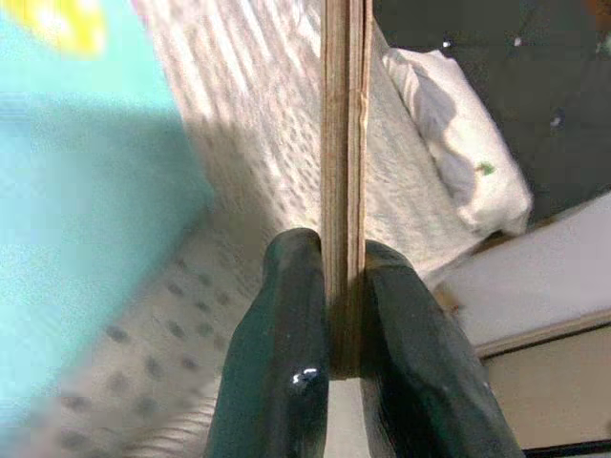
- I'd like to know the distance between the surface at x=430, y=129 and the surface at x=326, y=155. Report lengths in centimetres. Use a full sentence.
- As the crow flies, the surface at x=430, y=129 to the surface at x=326, y=155 is 111.7 cm.
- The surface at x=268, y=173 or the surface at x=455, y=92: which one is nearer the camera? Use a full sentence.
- Comparing the surface at x=268, y=173 with the surface at x=455, y=92, the nearer to the camera is the surface at x=268, y=173.
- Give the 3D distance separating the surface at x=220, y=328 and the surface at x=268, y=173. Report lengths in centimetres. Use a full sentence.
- A straight line from the surface at x=220, y=328 to the surface at x=268, y=173 would be 14.9 cm long.
